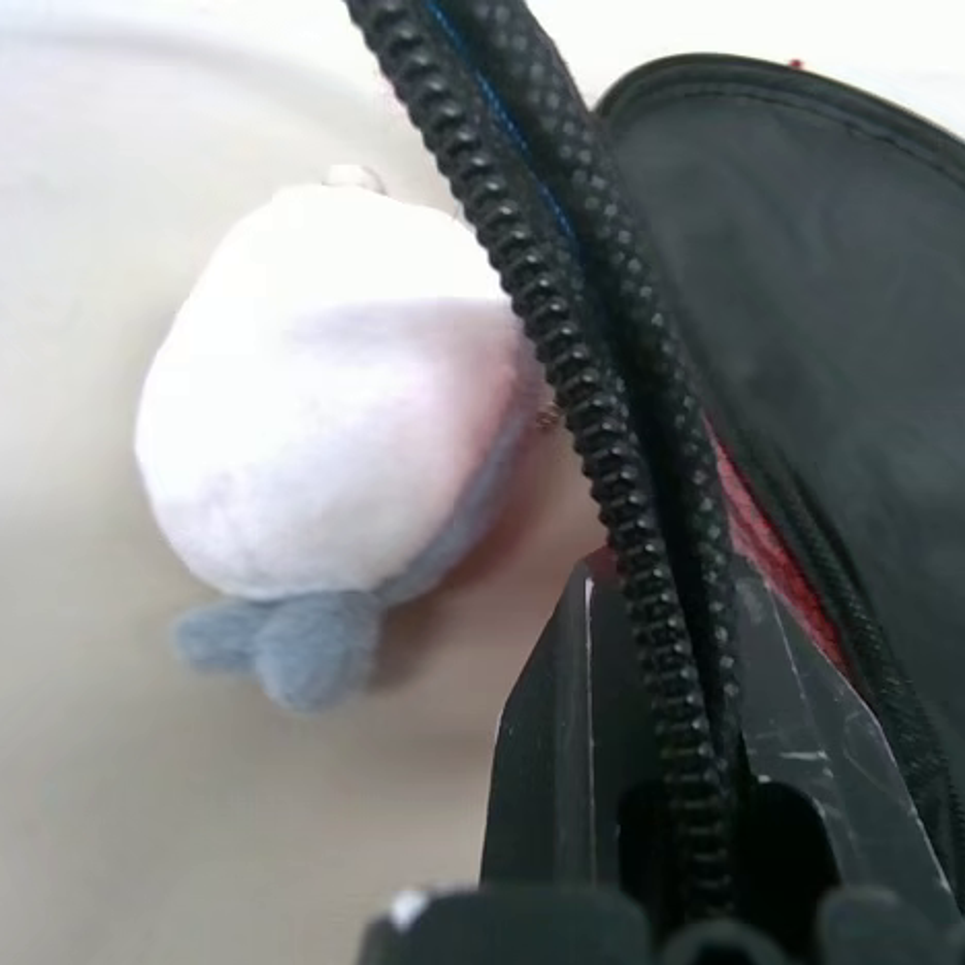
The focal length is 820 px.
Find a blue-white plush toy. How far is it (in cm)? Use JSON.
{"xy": [368, 485], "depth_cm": 12.7}
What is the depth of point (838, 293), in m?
0.212
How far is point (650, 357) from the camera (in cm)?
6.1
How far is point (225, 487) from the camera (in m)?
0.123
